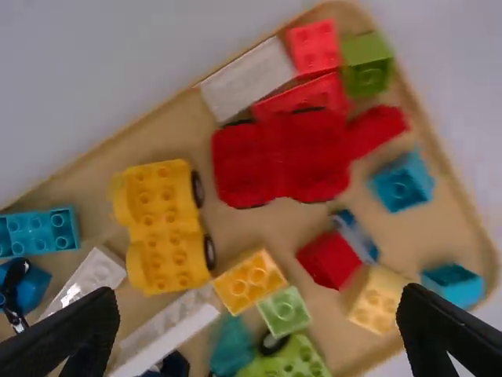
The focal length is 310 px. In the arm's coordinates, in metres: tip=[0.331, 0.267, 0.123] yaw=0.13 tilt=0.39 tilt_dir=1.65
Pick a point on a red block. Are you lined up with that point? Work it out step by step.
Red block: pixel (314, 46)
Going straight down, the gripper lands at: (254, 222)
Offset right in the image ≈ 0.043 m
Offset up in the image ≈ 0.128 m
Image right, in the arm's axes = (cos(yaw), sin(yaw)) = (cos(0.13), sin(0.13)) = (0.992, 0.130)
Image up, in the arm's axes = (-sin(yaw), cos(yaw)) = (-0.130, 0.992)
Move = offset right × image right + offset up × image up = 0.043 × (0.992, 0.130) + 0.128 × (-0.130, 0.992) = (0.026, 0.133) m
New position = tip + move = (0.331, 0.267) + (0.026, 0.133) = (0.357, 0.400) m
Distance to move = √(0.026² + 0.133²) = 0.136 m
Lined up (within 0.02 m)? 0.136 ≥ 0.02, so no
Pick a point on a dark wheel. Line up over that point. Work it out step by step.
Dark wheel: pixel (271, 345)
Going straight down, the gripper lands at: (254, 222)
Offset right in the image ≈ 0.013 m
Offset up in the image ≈ -0.096 m
Image right, in the arm's axes = (cos(yaw), sin(yaw)) = (cos(0.13), sin(0.13)) = (0.992, 0.130)
Image up, in the arm's axes = (-sin(yaw), cos(yaw)) = (-0.130, 0.992)
Move = offset right × image right + offset up × image up = 0.013 × (0.992, 0.130) + (-0.096) × (-0.130, 0.992) = (0.025, -0.094) m
New position = tip + move = (0.331, 0.267) + (0.025, -0.094) = (0.356, 0.173) m
Distance to move = √(0.025² + (-0.094)²) = 0.097 m
Already lined up (within 0.02 m)? 0.097 ≥ 0.02, so no
